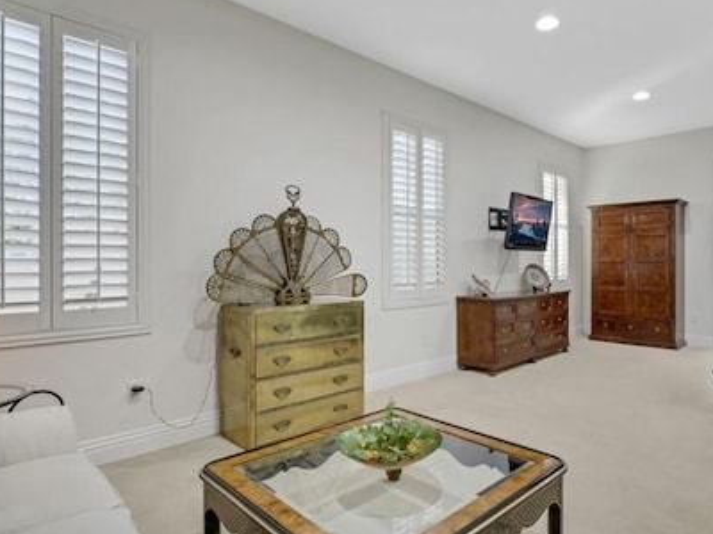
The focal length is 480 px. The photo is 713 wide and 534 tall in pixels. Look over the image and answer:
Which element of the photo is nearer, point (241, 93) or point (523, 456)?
point (523, 456)

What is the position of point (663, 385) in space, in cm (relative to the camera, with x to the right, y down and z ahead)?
(280, 108, 397)

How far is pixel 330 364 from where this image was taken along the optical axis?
322cm

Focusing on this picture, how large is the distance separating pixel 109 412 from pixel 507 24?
11.9ft

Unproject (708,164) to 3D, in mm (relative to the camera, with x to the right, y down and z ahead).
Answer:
(4594, -1341, 5559)

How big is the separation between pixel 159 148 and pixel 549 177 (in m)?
4.94

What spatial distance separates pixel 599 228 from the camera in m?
6.29

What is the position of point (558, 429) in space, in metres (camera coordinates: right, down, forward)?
(1.37, 1.10, 3.07)

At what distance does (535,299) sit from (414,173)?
2.00 meters

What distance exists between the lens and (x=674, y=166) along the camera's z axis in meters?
5.91

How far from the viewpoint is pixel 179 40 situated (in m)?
3.20

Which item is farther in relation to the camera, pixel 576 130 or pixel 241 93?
pixel 576 130

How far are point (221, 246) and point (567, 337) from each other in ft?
14.0

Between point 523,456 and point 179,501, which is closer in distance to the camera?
point 523,456

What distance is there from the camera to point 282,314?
3.01 metres

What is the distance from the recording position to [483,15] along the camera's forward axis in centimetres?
329

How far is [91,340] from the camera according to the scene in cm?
292

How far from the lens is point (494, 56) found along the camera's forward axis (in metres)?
3.93

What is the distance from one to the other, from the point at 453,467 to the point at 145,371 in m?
2.06

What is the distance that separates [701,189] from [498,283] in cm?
311

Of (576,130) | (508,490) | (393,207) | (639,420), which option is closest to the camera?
(508,490)

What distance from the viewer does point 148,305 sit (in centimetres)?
309

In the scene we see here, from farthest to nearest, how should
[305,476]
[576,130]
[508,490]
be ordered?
1. [576,130]
2. [305,476]
3. [508,490]
